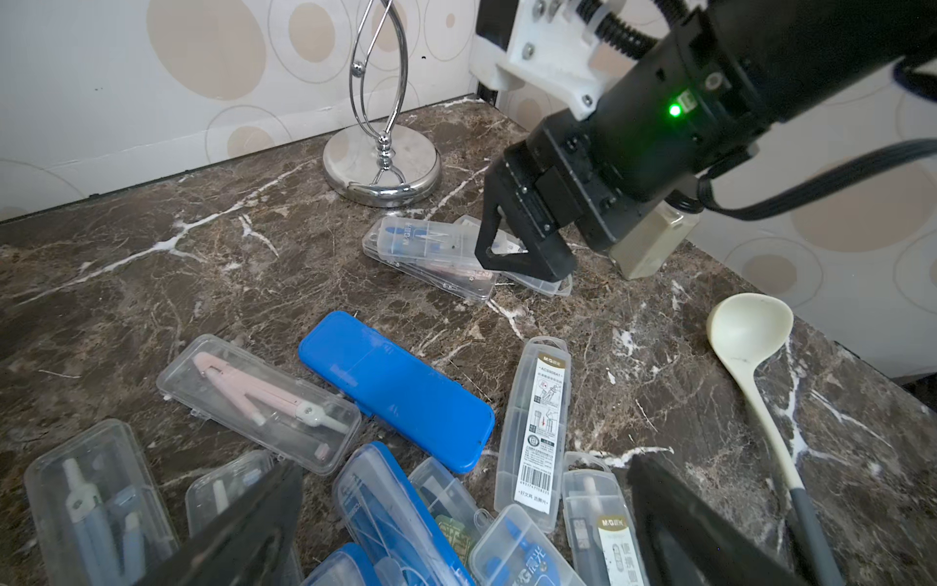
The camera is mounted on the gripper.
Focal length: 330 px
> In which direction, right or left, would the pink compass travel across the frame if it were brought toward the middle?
right
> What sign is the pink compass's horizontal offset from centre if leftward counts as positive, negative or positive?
positive
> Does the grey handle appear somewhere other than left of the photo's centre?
yes
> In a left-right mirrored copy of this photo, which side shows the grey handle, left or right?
left
